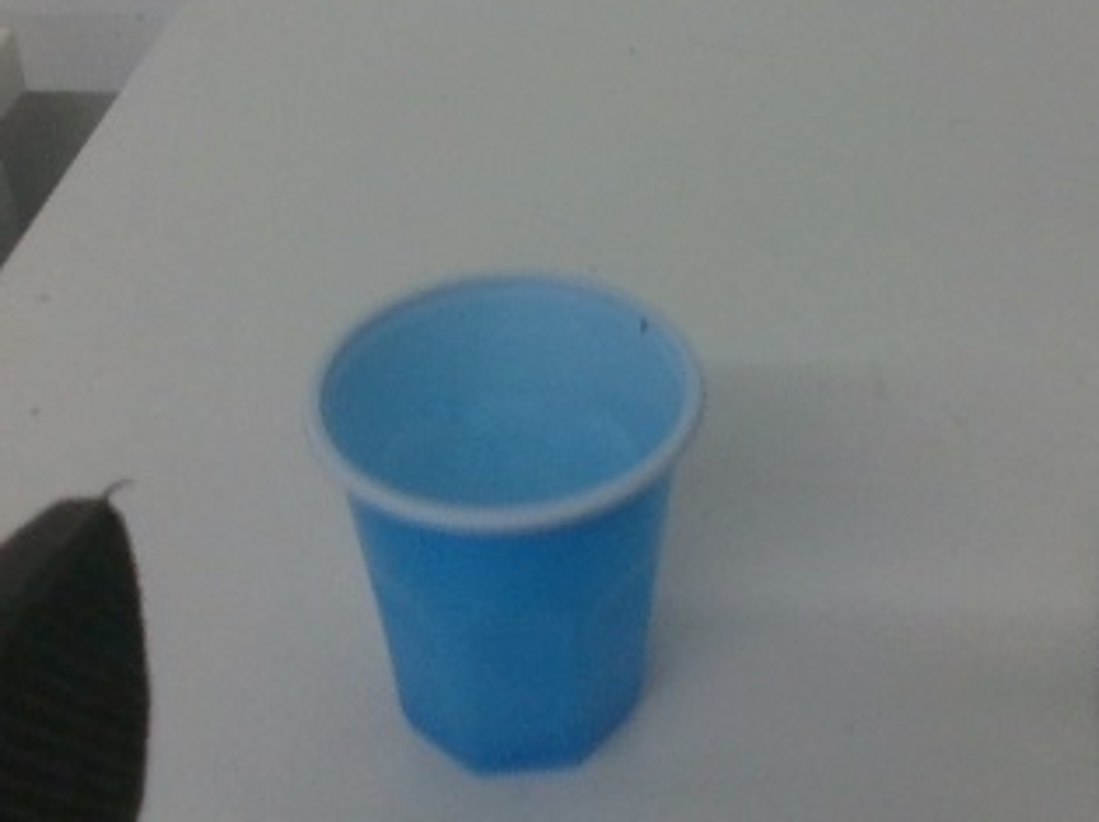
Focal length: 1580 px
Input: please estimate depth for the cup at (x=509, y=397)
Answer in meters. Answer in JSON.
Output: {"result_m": 0.308}
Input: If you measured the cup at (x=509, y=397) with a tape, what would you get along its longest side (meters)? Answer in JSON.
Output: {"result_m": 0.091}
